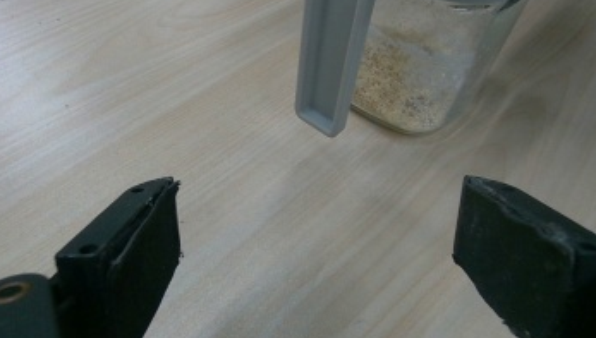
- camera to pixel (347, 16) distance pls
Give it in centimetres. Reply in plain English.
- 11.5 cm.
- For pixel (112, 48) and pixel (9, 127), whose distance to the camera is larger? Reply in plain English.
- Pixel (112, 48), it's more distant.
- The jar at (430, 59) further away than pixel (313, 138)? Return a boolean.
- false
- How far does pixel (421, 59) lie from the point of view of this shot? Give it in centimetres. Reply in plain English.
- The depth is 14.7 cm.
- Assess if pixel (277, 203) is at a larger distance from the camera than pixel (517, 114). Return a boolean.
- false
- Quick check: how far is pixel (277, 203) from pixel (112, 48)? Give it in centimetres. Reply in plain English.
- Looks like 14.3 cm.
